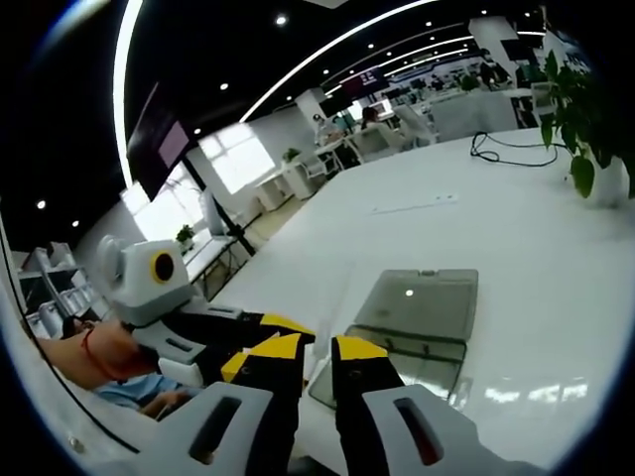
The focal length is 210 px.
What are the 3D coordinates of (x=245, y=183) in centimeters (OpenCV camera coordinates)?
(-187.5, -152.1, 505.5)

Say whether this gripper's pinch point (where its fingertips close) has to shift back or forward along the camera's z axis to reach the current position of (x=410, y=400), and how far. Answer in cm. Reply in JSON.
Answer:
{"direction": "back", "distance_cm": 7.5}

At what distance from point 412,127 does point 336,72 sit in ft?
16.235

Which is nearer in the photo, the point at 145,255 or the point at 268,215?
the point at 145,255

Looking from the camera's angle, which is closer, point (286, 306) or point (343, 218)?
point (286, 306)

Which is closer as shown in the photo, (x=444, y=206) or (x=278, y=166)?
(x=444, y=206)

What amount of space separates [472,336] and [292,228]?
77.2cm

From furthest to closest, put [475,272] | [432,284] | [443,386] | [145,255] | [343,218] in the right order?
[343,218]
[432,284]
[475,272]
[443,386]
[145,255]

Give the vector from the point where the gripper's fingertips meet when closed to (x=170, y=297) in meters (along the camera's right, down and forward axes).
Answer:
(-0.132, -0.014, 0.019)

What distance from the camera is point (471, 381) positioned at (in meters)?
0.150

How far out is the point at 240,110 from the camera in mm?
4524

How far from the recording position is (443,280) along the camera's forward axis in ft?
0.881

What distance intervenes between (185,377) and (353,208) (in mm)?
680

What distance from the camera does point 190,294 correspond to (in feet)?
0.579

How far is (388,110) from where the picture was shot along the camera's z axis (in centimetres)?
223.2

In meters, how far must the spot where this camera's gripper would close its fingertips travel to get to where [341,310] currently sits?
0.250

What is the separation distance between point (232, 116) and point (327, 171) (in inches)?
134.75

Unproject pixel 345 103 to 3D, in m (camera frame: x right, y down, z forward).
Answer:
(0.478, -2.417, 3.049)

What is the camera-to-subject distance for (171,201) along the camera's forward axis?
392.5 cm

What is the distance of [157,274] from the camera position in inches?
5.15

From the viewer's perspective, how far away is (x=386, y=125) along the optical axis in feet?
5.581

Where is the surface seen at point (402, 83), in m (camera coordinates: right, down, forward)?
(2.459, -4.655, 4.470)

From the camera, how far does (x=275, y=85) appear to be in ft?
12.890

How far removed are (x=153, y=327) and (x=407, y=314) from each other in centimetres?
29.0

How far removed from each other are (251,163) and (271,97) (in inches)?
78.33

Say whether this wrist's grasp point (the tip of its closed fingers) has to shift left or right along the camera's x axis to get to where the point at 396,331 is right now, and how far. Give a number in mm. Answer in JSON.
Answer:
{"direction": "right", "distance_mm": 93}

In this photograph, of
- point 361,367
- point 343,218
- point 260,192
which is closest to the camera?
point 361,367
